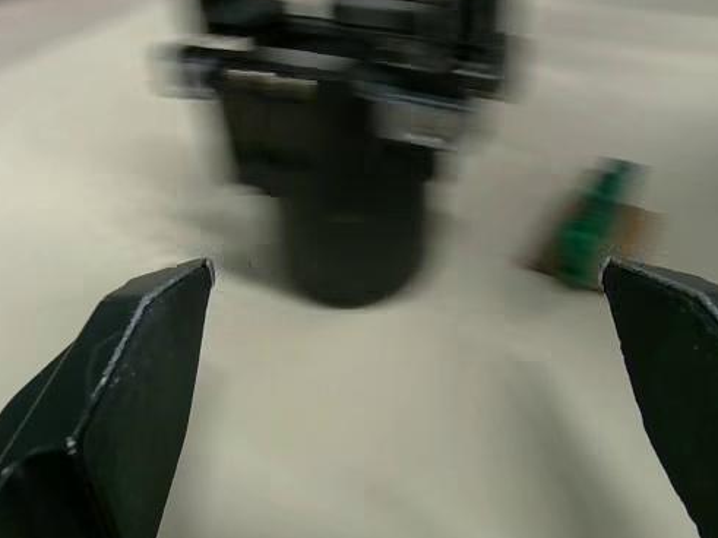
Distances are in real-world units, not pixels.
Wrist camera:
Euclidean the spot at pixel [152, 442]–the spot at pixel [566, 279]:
11.4 cm.
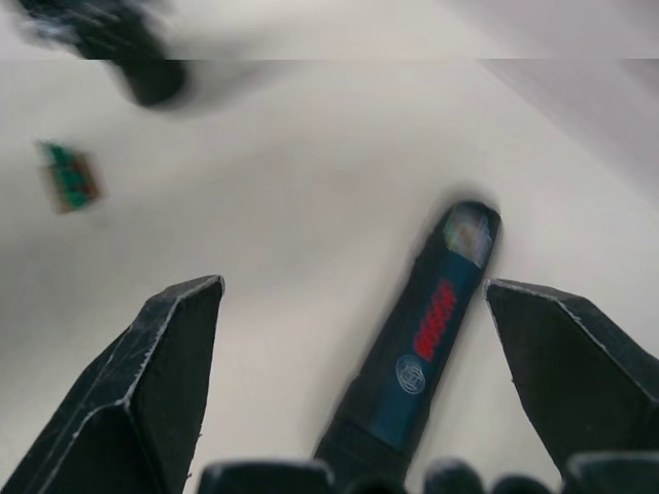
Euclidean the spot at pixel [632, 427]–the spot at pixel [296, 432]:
13.8 cm.
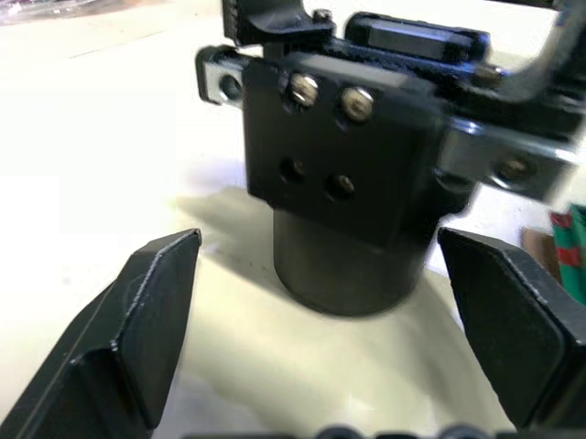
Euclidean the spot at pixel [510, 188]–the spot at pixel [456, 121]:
1.8 cm.
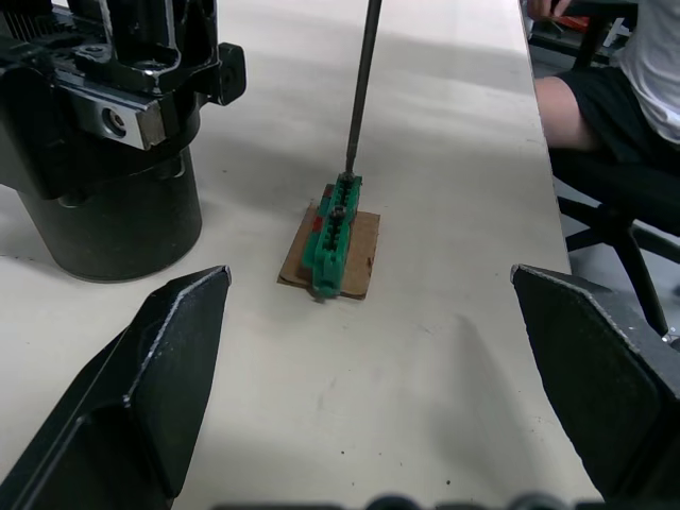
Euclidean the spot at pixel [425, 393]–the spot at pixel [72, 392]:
7.7 cm.
